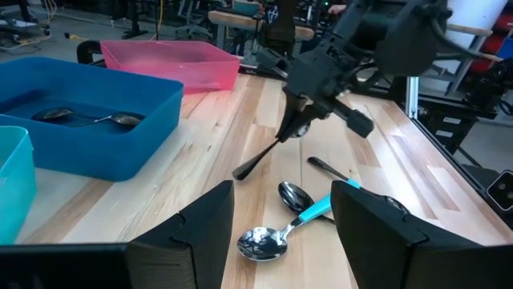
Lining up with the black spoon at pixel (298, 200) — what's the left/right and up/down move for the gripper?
You'd go 34mm to the right and 101mm down.
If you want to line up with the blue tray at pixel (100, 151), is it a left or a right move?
Going by the photo, left.
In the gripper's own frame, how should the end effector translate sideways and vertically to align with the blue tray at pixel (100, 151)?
It's 177mm to the left and 41mm down in the gripper's frame.
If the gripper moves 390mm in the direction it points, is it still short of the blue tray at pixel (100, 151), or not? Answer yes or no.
No
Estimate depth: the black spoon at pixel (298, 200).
I'd estimate 293mm.
